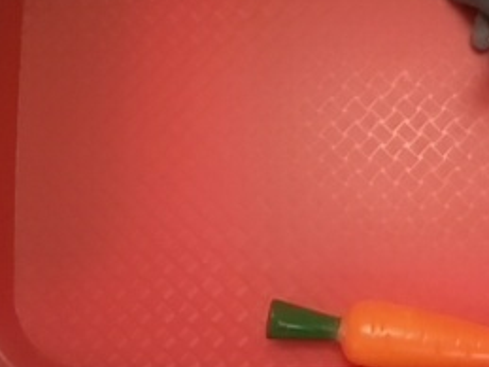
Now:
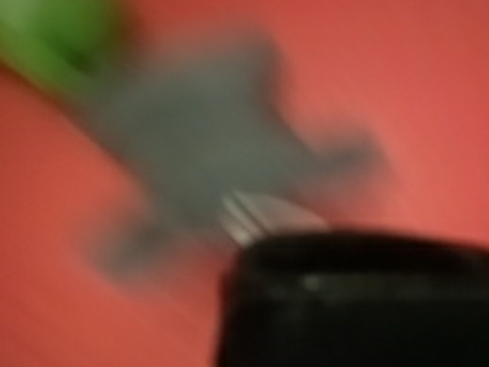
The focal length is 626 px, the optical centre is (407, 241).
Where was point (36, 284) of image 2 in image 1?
[410, 86]
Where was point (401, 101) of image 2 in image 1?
out of view
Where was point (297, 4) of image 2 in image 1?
out of view
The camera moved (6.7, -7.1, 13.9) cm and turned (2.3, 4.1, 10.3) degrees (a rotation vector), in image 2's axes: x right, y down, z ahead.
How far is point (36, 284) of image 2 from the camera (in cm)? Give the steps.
Same point in image 1: (410, 86)
Lens distortion: too large to triangulate
Depth by eye ~ 16.2 cm
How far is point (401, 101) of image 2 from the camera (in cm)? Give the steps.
Same point in image 1: out of view, so can't triangulate
Depth by eye ~ 17.5 cm
